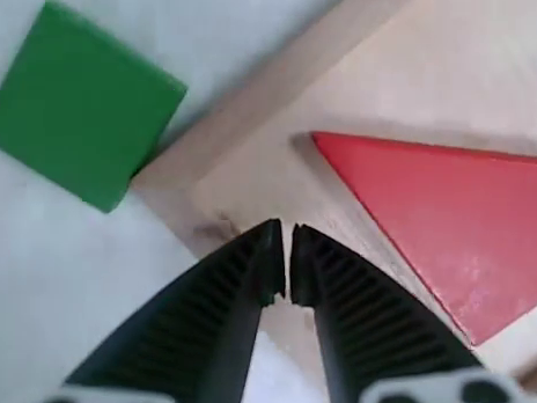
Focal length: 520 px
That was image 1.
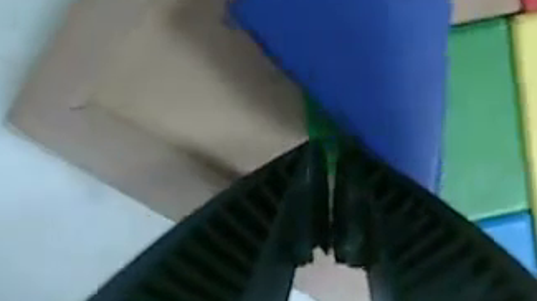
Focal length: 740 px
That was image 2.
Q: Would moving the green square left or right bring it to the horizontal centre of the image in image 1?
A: right
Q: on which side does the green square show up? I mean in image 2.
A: right
